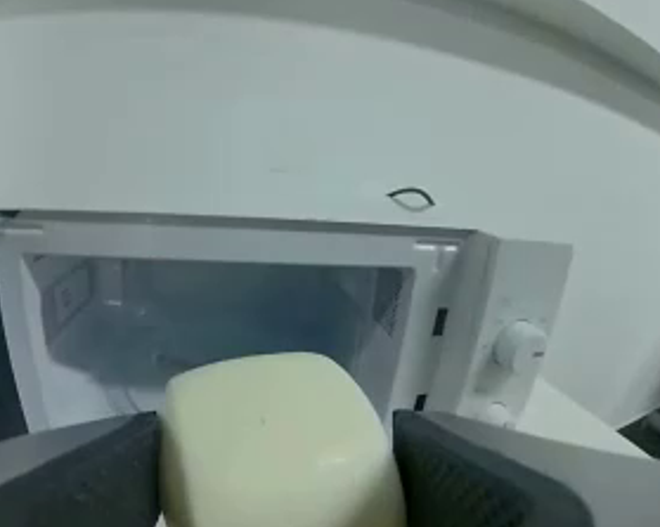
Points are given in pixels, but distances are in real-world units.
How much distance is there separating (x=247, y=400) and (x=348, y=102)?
678 mm

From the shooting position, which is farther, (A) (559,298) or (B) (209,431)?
(A) (559,298)

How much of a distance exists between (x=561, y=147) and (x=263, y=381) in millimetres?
1045

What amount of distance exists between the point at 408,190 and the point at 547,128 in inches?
23.88

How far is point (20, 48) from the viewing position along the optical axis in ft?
1.461

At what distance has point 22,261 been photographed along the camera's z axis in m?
0.183

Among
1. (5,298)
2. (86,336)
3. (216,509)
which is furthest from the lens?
(86,336)

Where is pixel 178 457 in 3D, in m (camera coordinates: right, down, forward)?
(-0.034, 0.046, 0.073)

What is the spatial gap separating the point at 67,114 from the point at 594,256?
4.598ft

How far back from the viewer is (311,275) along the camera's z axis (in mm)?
549

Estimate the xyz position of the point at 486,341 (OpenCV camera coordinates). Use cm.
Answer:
(11.4, 5.7, 25.3)

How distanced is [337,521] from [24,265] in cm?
24.1

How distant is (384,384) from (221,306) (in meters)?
0.316

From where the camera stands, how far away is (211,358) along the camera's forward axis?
1.439 feet

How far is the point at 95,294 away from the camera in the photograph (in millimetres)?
402

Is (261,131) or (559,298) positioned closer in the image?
(559,298)

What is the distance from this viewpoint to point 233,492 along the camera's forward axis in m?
0.067

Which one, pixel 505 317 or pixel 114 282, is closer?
pixel 505 317

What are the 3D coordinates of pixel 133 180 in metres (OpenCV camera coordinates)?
(-0.358, -0.152, 0.582)

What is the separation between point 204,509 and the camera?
0.065 meters

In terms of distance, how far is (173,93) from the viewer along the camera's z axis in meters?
0.563

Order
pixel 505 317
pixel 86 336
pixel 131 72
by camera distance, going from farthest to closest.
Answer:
pixel 131 72, pixel 86 336, pixel 505 317

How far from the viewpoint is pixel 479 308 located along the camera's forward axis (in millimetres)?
248
